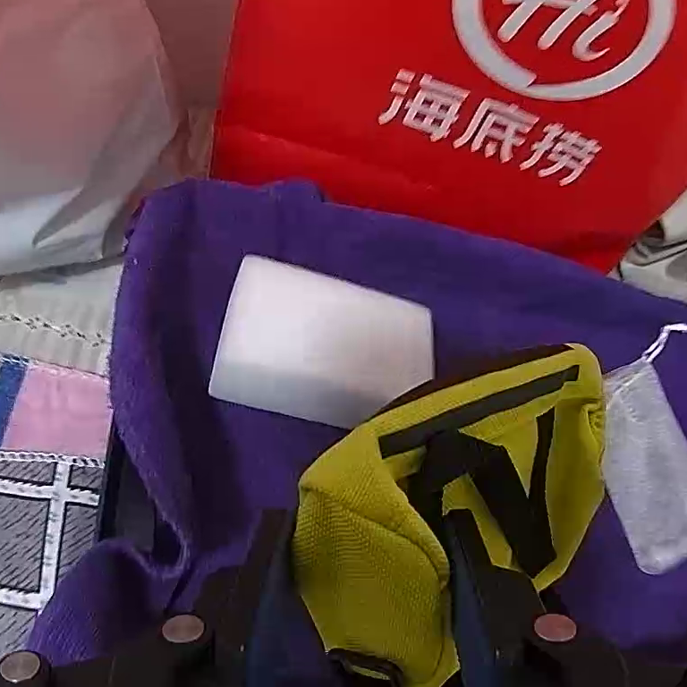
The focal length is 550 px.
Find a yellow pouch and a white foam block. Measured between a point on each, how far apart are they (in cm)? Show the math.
Yellow pouch: at (506, 444), depth ≈ 13.4 cm
White foam block: at (312, 347), depth ≈ 19.2 cm
Offset in the image plane ≈ 6.1 cm
Depth offset = 19.2 - 13.4 = 5.8 cm
Total distance = sqrt(offset in the image plane^2 + depth offset^2) = sqrt(6.1^2 + 5.8^2) = 8.4 cm
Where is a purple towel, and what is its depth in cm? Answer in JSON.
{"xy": [213, 464], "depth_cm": 19.1}
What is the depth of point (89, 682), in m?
0.068
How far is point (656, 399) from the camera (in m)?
0.286
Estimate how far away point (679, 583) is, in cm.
23.7
